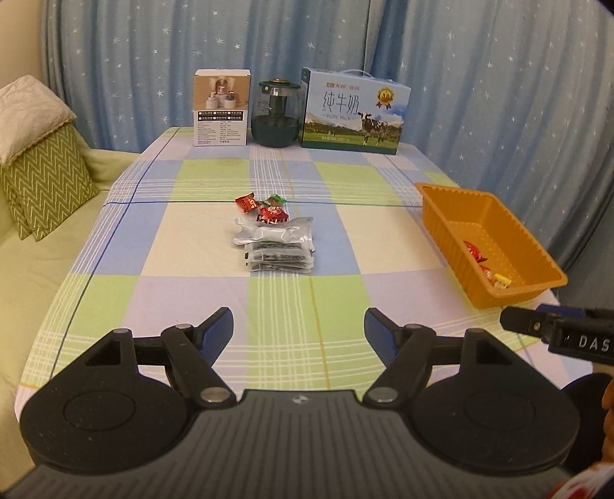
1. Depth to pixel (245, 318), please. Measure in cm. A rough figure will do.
That's 31 cm.
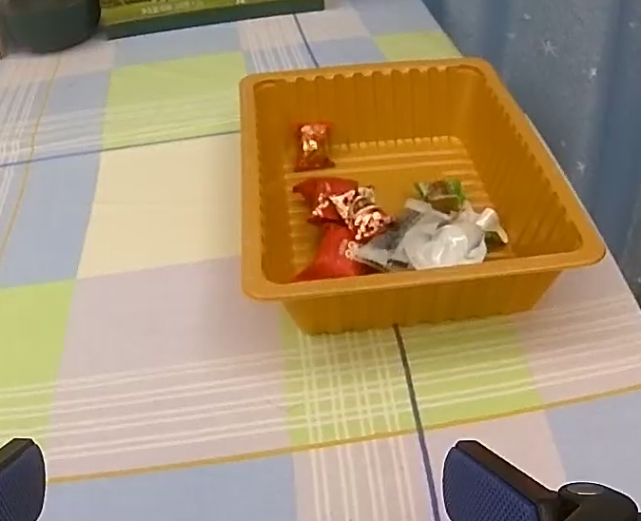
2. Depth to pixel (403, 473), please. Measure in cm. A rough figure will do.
That's 37 cm.
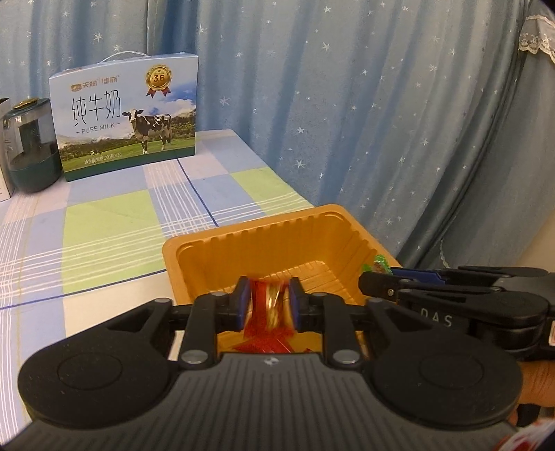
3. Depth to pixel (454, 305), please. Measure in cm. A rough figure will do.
That's 10 cm.
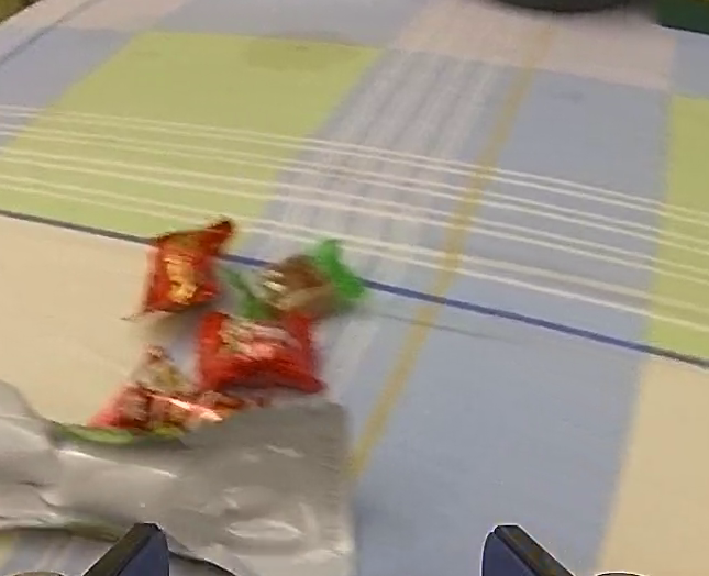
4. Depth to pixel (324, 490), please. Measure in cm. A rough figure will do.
That's 20 cm.
